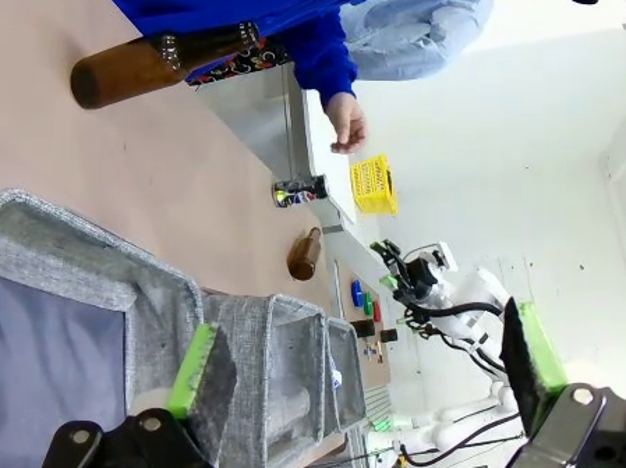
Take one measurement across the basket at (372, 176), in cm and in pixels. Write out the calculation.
Actual span ≈ 27.7 cm
Opposite edges: (367, 160), (378, 213)
Span in the image = √((378 − 367)² + (213 − 160)²) = 54 px
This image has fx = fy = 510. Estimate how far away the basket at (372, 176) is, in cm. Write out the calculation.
Depth = focal length × actual span ÷ span in the image = 510 × 27.7 ÷ 54 = 261.6 cm
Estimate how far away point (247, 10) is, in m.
0.657
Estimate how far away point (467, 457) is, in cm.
253.0
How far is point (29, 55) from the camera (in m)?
0.379
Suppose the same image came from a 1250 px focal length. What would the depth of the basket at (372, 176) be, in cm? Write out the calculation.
Depth = focal length × actual span ÷ span in the image = 1250 × 27.7 ÷ 54 = 641.2 cm
